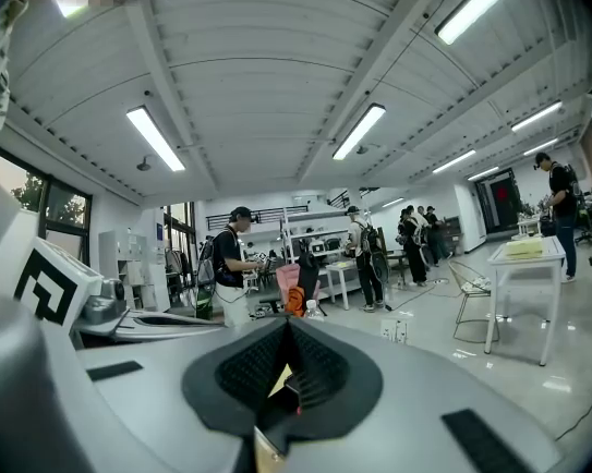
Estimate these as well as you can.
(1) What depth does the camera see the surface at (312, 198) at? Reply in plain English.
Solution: About 4.99 m.
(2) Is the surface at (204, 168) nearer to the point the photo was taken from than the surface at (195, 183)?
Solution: yes
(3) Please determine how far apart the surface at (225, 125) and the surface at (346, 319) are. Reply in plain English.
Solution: It comes to 3.25 m.
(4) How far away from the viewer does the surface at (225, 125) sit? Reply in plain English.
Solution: About 1.90 m.
